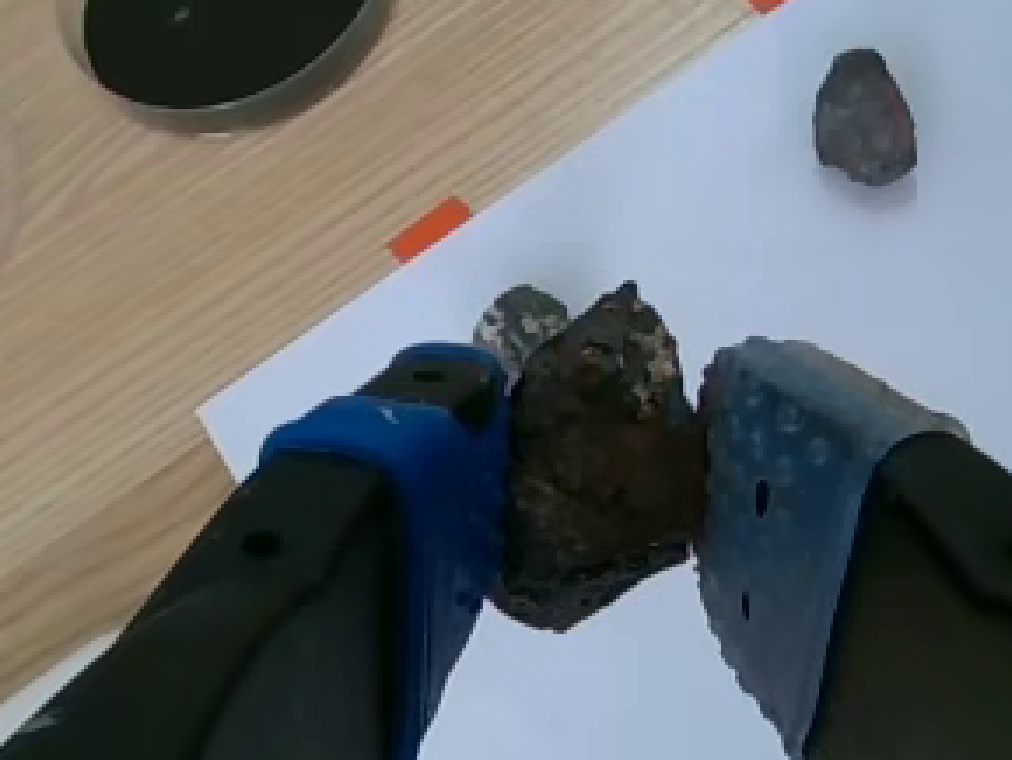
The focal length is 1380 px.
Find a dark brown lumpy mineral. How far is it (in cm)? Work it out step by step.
Location: (604, 436)
Endpoints: (511, 450), (706, 467)
Apparent span = sqrt((706 - 511)^2 + (467 - 450)^2) = 196 px
Physical span: about 2.0 cm
Depth = focal length * physical span / apparent span = 1380 * 2.0 / 196 = 14.1 cm
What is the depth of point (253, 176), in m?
0.326
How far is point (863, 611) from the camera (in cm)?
11.4
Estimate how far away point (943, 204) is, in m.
0.287
